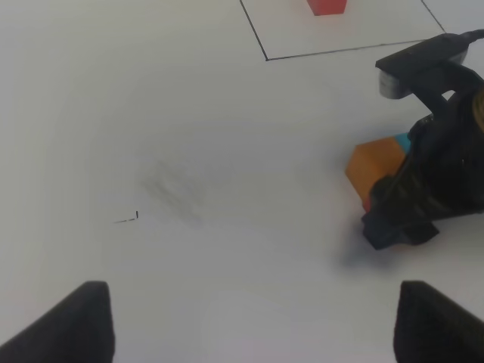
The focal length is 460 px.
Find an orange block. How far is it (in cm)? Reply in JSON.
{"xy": [376, 159], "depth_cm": 38.7}
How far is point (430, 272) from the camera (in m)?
0.377
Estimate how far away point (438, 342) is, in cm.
10.0
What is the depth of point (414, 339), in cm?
11.2
